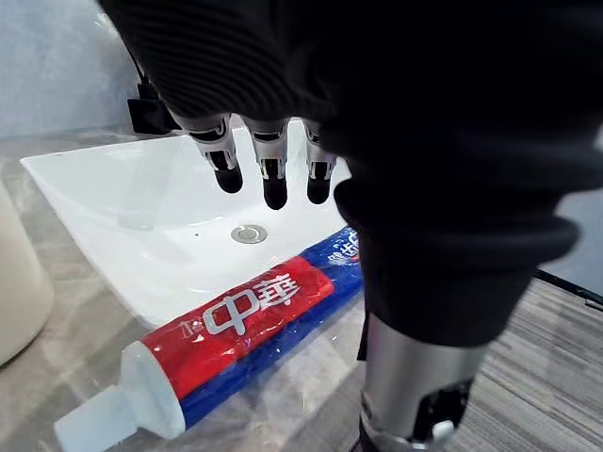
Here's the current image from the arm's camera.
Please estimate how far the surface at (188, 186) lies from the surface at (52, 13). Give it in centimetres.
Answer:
Approximately 23.7 centimeters
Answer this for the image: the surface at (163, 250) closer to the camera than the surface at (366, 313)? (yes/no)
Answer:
No
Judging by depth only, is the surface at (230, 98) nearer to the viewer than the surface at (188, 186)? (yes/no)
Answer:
Yes
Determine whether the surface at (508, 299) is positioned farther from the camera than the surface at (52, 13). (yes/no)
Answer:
No
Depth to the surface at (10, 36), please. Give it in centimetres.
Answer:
Approximately 30.2 centimeters
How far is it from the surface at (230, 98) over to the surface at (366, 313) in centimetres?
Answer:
Approximately 5.9 centimeters
